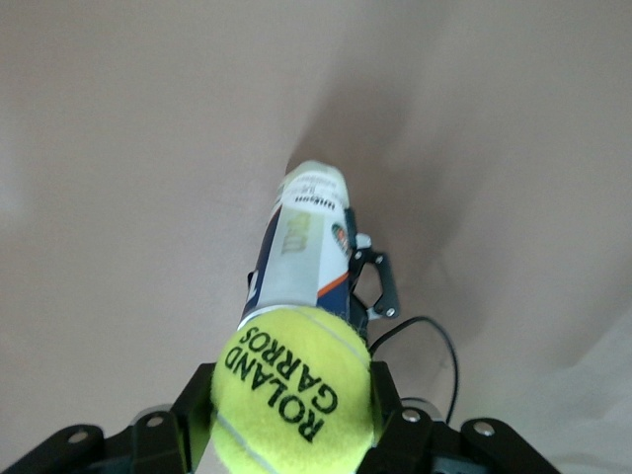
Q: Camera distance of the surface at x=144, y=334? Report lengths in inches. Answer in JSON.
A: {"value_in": 21.3}
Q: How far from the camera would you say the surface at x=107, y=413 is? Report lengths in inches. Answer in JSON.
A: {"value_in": 25.1}
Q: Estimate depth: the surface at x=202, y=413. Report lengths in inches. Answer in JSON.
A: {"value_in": 5.2}
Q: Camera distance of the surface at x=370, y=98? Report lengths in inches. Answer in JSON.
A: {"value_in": 14.5}
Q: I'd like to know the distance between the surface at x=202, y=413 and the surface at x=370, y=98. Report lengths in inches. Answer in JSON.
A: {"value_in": 12.6}
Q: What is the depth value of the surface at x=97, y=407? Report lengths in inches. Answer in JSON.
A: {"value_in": 24.9}
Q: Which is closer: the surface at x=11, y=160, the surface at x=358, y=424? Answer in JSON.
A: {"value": "surface at x=358, y=424"}
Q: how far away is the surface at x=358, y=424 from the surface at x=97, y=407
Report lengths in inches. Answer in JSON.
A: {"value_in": 26.4}
